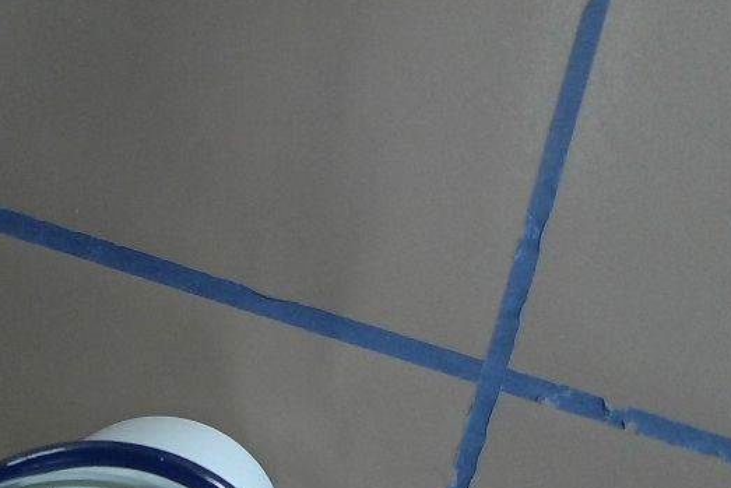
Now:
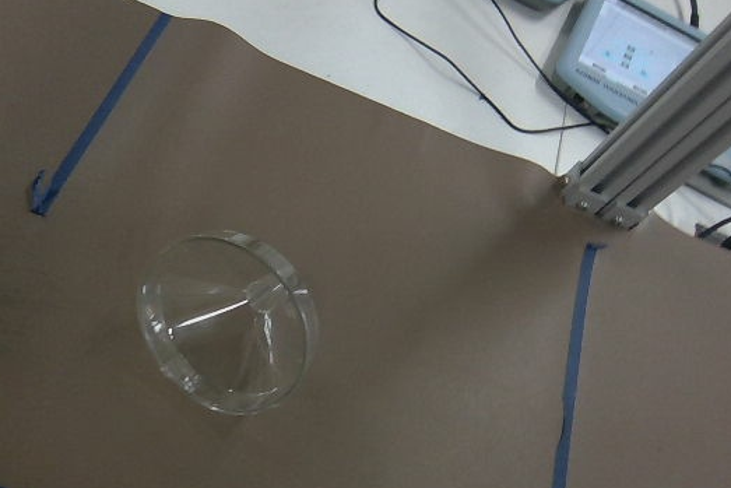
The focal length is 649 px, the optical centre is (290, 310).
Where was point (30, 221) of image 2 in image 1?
out of view
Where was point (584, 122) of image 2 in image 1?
out of view
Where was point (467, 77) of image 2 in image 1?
out of view
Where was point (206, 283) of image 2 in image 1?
out of view
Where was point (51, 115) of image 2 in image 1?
out of view
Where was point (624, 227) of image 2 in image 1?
out of view
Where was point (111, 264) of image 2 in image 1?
out of view
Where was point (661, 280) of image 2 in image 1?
out of view
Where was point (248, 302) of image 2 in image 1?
out of view
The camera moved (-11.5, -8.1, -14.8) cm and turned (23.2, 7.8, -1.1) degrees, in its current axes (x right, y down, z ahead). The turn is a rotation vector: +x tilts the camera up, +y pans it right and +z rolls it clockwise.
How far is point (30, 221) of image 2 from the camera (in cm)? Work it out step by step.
Same point in image 1: out of view, so can't triangulate
Depth by eye ≈ 42.4 cm
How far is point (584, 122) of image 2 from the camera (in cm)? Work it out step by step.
Same point in image 1: out of view, so can't triangulate
Depth by eye ≈ 65.7 cm
